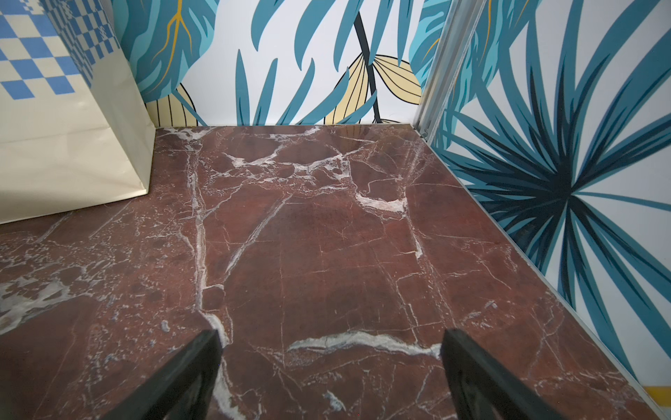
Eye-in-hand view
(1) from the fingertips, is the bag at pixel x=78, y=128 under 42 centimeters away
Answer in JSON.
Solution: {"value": true}
